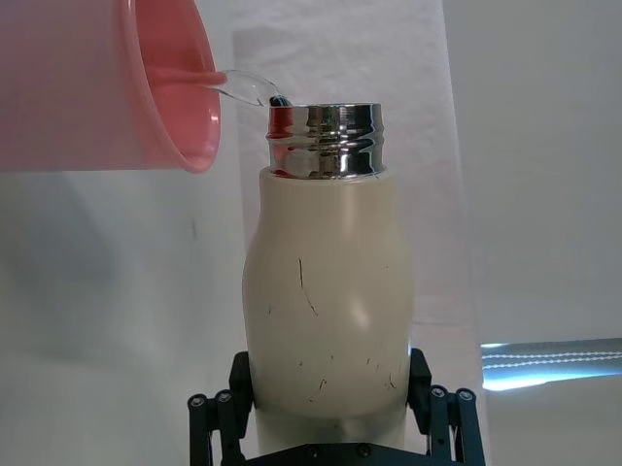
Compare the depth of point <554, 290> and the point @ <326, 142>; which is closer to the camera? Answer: the point @ <326, 142>
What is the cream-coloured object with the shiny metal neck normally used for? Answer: It is used for holding and carrying drinks.
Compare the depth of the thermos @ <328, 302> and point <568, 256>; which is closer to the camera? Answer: the thermos @ <328, 302>
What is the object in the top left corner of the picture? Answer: A pink plastic cup or container
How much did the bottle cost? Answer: Can't tell from the photo
